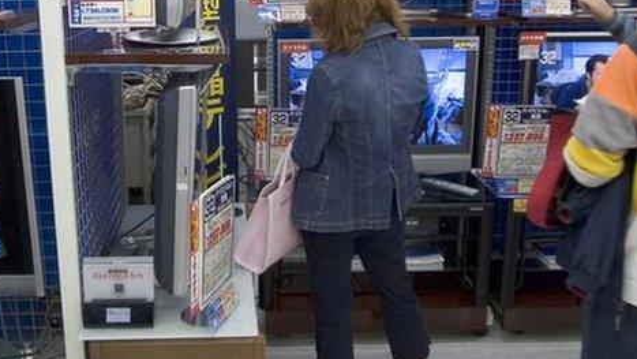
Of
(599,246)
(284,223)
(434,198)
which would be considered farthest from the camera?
(434,198)

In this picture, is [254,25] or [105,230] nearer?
[105,230]

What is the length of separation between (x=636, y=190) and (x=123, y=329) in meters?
1.20

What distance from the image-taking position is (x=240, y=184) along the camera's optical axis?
3794mm

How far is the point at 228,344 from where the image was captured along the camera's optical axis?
5.99 ft

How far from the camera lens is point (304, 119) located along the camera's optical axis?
2191mm

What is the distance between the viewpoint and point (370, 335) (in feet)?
10.3

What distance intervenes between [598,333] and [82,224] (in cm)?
122

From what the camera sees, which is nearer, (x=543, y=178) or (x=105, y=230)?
(x=543, y=178)

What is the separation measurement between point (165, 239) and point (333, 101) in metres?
0.65

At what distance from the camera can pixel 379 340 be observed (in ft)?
10.3

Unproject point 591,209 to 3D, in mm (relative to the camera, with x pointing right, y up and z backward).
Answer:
(552, -59, -1593)

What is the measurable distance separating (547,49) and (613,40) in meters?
0.24

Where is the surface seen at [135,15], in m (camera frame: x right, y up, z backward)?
(-0.40, 0.36, -1.54)

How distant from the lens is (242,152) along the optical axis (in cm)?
393

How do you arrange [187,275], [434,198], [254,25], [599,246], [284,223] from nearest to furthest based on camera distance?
[599,246] < [187,275] < [284,223] < [434,198] < [254,25]

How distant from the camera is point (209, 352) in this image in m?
1.82

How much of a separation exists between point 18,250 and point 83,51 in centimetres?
55

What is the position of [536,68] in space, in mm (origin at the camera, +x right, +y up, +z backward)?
(858, 447, -3037)

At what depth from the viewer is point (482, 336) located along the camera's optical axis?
126 inches

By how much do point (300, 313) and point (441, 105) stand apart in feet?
3.38

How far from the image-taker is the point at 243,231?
2288mm

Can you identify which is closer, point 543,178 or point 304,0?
point 543,178
